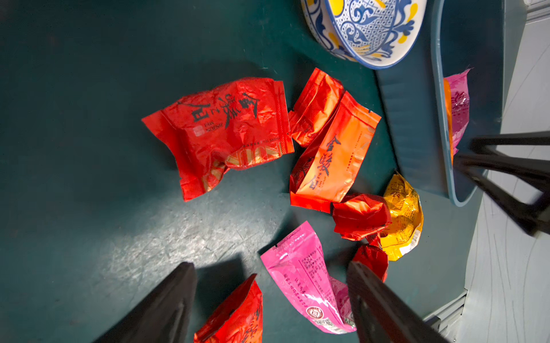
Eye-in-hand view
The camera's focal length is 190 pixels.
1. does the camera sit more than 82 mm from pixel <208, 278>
Yes.
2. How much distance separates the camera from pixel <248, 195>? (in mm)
161 mm.
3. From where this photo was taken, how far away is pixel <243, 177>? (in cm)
16 cm.
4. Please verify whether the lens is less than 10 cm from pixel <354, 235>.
No.
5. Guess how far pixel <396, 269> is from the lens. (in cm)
32 cm.
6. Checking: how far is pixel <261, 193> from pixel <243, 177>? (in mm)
22 mm.
